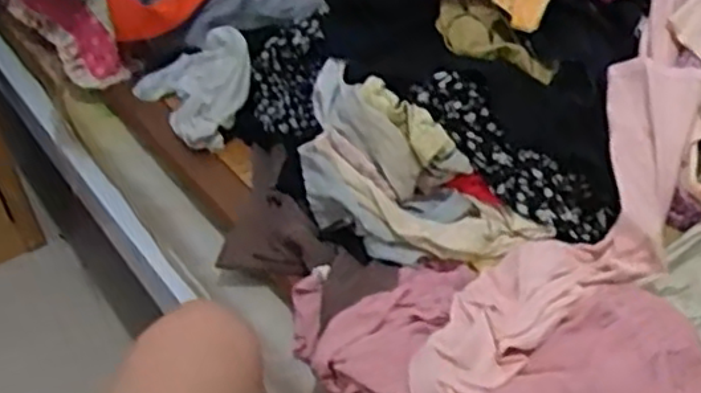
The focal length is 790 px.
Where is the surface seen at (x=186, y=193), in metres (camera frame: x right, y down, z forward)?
(-0.208, -0.003, 1.013)

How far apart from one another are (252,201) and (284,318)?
0.141 meters

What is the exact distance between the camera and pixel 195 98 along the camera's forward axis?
3.267 feet

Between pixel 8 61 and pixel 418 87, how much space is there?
881mm

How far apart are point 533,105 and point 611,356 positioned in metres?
0.257

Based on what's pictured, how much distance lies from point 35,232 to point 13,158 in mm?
140

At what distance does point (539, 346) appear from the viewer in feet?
2.235

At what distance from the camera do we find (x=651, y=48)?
83.1 centimetres

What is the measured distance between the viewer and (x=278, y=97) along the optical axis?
96.5cm

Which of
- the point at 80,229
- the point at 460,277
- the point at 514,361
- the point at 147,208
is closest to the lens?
the point at 514,361

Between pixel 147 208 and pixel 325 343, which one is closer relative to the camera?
pixel 325 343

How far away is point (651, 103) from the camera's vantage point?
795 millimetres

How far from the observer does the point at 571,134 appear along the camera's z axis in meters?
0.774

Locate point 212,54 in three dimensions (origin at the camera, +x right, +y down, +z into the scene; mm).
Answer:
(-174, -180, 1007)

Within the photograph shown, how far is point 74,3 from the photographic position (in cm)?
114.8

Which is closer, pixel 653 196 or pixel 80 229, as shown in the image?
pixel 653 196

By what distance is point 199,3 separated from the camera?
1083mm

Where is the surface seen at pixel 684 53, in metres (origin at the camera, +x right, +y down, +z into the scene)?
(0.357, -0.153, 0.833)

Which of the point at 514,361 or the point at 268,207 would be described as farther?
the point at 268,207

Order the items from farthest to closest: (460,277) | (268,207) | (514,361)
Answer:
(268,207), (460,277), (514,361)

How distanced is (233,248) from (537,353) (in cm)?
35.4

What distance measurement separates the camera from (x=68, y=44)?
1.150 metres

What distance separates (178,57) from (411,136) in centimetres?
45.5
